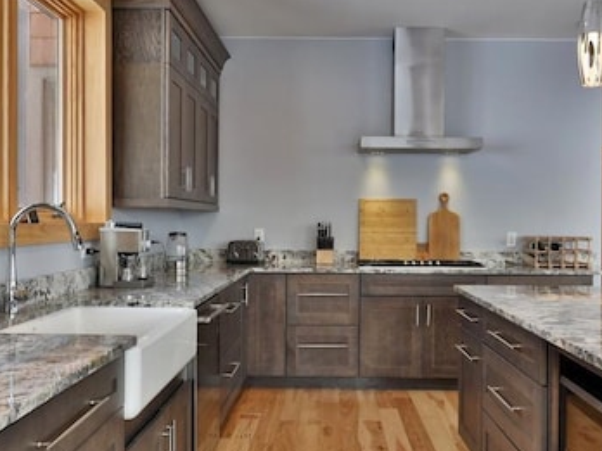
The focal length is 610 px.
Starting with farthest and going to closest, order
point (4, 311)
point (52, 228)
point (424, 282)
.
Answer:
point (424, 282)
point (52, 228)
point (4, 311)

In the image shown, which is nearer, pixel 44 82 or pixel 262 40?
pixel 44 82

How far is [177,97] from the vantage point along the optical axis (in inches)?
142

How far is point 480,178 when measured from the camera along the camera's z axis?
4.93 m

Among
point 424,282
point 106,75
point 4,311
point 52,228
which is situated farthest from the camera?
point 424,282

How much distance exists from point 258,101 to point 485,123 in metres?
1.84

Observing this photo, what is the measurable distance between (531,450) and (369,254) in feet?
9.36

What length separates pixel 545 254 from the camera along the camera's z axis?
4.74m

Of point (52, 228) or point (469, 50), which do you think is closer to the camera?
point (52, 228)

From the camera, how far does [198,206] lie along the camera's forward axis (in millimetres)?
4205

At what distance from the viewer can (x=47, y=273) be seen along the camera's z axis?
8.76 feet

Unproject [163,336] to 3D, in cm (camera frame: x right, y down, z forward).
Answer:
(-44, 35, 197)

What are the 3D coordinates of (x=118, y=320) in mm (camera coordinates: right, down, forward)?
(-708, 369, 2400)

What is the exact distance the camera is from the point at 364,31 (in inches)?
187

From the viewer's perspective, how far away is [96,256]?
10.4 feet

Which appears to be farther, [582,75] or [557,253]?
[557,253]

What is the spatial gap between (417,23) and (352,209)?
1.50 metres

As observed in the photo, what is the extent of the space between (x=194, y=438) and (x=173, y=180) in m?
1.49

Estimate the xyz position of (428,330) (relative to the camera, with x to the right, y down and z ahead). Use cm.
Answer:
(91, 76, 440)

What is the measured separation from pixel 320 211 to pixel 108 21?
7.52 ft

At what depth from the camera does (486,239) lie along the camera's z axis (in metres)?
4.93

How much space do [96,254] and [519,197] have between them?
11.0 ft

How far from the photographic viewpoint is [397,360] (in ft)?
14.5
